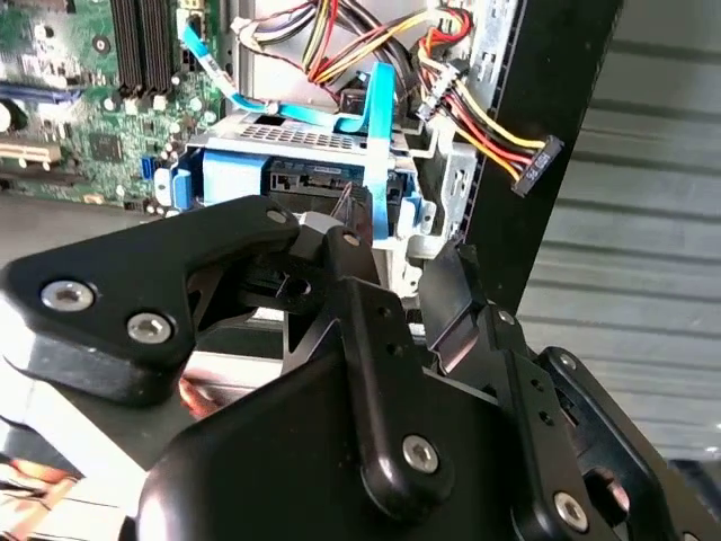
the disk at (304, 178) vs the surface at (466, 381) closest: The surface at (466, 381).
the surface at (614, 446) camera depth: 9.8 centimetres.
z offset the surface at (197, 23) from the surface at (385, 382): 21.2 centimetres.
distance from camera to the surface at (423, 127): 28.2 centimetres.
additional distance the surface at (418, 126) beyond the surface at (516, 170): 11.5 centimetres.
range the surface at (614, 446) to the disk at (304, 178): 16.0 centimetres.
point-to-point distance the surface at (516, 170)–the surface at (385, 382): 13.1 centimetres.
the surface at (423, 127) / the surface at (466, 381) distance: 20.8 centimetres.
